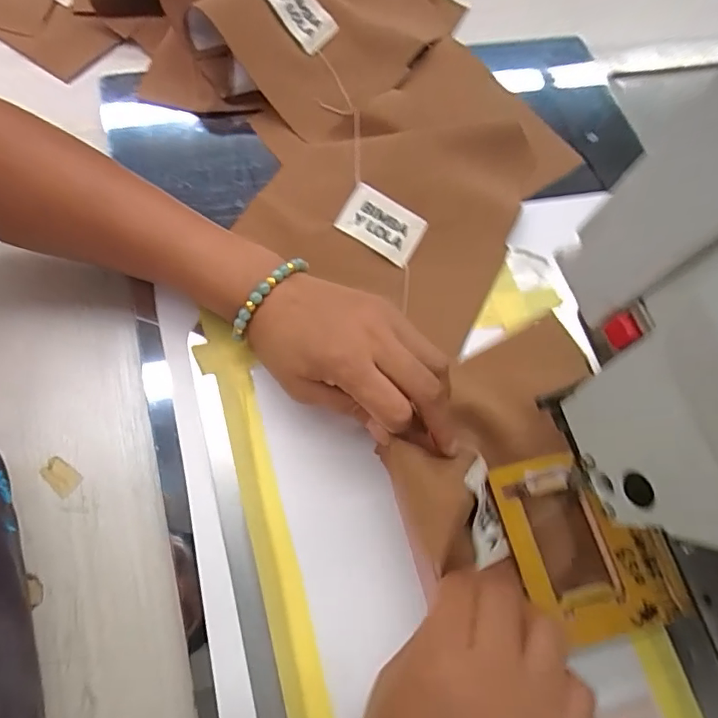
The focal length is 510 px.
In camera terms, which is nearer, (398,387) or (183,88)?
(398,387)

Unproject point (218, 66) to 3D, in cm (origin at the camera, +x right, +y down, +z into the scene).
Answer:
(-11.3, -22.8, 40.3)

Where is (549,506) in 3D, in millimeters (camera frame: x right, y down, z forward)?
(116, 93, 332)

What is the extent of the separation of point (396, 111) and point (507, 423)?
26.9 centimetres

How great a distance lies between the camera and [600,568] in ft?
1.05

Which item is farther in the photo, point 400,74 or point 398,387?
point 400,74

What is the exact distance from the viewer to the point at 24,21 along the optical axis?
445mm

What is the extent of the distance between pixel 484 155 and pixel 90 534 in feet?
1.30

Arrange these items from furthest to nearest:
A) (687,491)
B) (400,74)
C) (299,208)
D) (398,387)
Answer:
(400,74), (299,208), (398,387), (687,491)

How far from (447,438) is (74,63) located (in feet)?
1.46

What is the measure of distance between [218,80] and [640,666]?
0.50 m

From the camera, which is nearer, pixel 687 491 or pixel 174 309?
pixel 687 491

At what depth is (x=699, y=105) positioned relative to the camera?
196 millimetres

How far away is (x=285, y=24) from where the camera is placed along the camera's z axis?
425 mm

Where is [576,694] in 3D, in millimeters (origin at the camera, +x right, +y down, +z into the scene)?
(88, 139, 217)

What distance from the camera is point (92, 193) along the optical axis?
0.921ft

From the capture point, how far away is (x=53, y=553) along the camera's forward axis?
0.944ft

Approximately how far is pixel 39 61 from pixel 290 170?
250 millimetres

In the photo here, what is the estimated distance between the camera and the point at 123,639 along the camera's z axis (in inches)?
10.97

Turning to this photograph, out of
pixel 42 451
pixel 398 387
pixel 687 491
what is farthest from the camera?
pixel 42 451

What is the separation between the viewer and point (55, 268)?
358mm

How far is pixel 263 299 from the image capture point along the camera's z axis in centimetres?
30.9

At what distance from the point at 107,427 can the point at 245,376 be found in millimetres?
100
